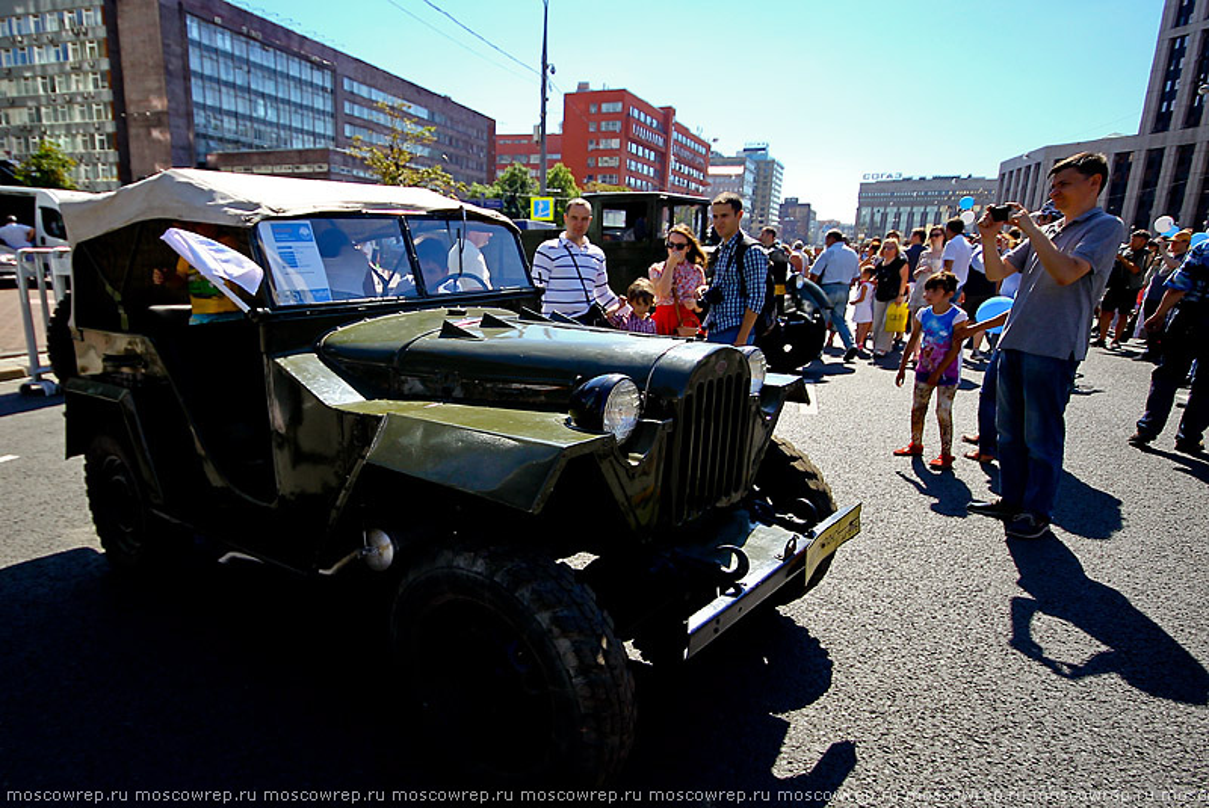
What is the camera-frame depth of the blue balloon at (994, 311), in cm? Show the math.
Opposite edges: (1006, 296), (989, 333)
Real span across the line of sight: about 32.1 cm
Span in pixels = sqrt((1006 - 989)^2 + (333 - 296)^2) = 41 px
Focal length: about 670 px
Distance from the camera = focal length * real span / span in pixels = 670 * 32.1 / 41 = 524.6 cm
